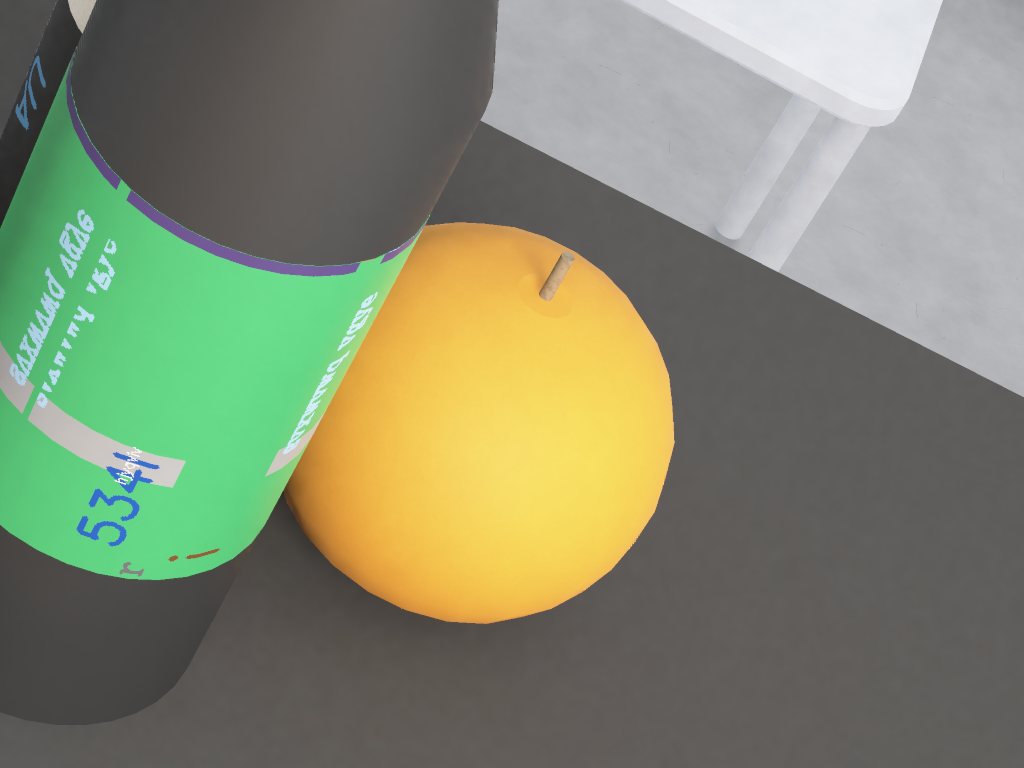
**What distance separates point (894, 42) from the camera?**
267.5 cm

**What's the distance from my viewpoint to point (203, 330)?**
50.8 cm

**If you stretched a string from point (691, 690) straight to point (854, 11), how long would it be?**
208.6 cm

